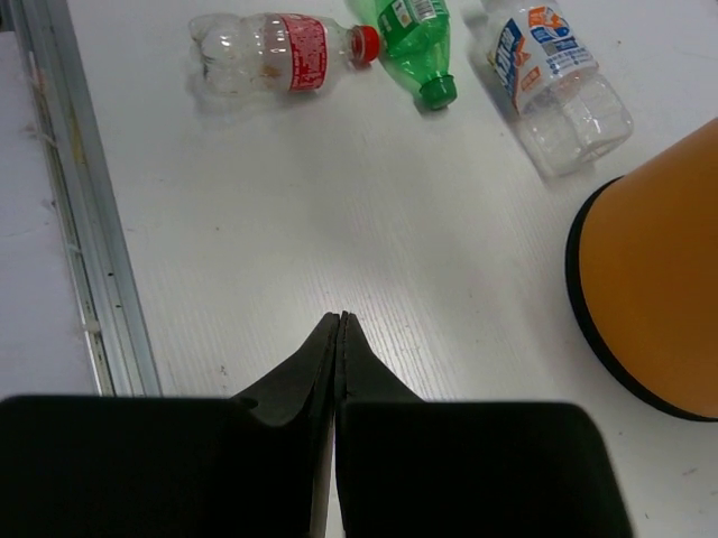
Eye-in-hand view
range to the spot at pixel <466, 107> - 0.416 m
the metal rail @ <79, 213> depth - 0.330 m
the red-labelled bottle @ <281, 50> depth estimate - 0.341 m
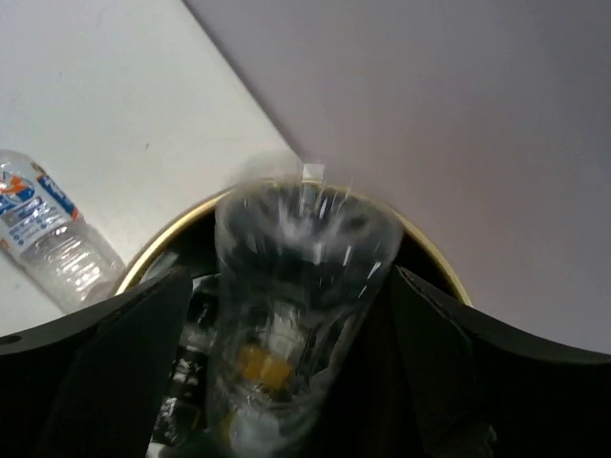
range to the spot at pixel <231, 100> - 0.512 m
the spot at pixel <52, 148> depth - 0.404 m
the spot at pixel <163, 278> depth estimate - 0.128 m
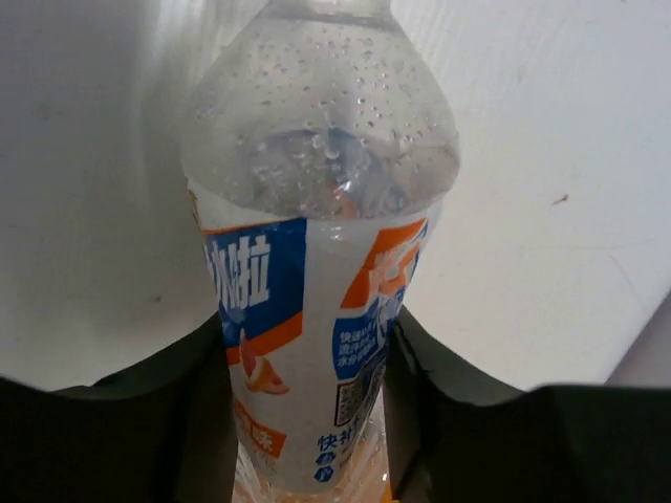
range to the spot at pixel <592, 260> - 0.242 m
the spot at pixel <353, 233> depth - 0.082 m
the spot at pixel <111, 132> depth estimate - 0.118 m
